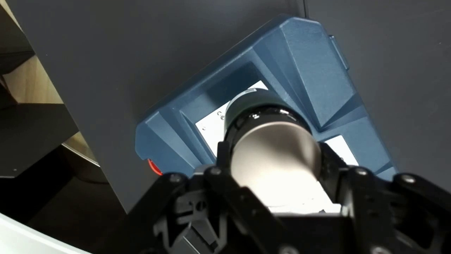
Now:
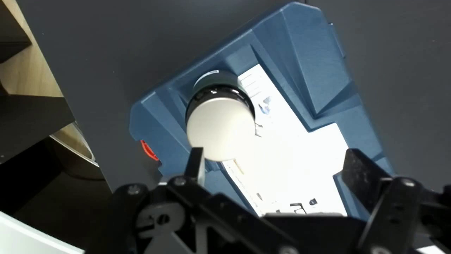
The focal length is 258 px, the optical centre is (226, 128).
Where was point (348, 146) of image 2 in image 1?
[355, 158]
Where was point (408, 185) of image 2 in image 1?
on the gripper
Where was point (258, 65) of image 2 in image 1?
[259, 81]
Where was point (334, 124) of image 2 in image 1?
[340, 136]
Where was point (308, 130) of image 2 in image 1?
hidden
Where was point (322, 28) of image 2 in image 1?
[323, 42]
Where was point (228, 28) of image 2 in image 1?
[229, 41]
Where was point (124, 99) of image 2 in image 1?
[129, 115]
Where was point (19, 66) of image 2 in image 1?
[26, 75]
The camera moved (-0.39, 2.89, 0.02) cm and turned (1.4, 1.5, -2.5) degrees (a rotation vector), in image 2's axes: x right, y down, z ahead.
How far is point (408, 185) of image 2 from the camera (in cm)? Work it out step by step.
Same point in image 1: it moves with the camera, so can't triangulate
Estimated depth ≈ 11.3 cm
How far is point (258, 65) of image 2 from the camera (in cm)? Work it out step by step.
Same point in image 1: (259, 81)
Lens distortion: small
Corrected for the turn = (259, 81) rotated by (-1.4, -1.5, 2.5) degrees = (254, 89)
Disparity in y = 89 − 65 = 24 px
Pixels from centre = 89 − 128 = -39 px
Depth = (focal length × move down − pixels from centre × move ahead) ÷ disparity = (258 × 2.89 − (-39) × 0.02) ÷ 24 = (745.62 − (-0.78)) ÷ 24 = 746.4 ÷ 24 = 31.1 cm
